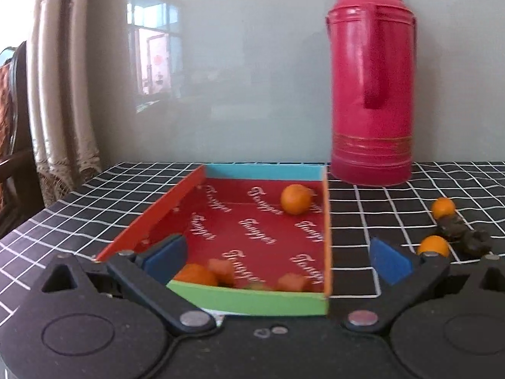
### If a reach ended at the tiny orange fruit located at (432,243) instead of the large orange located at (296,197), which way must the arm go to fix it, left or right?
left

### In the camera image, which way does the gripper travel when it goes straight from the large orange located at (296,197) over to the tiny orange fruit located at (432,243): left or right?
right

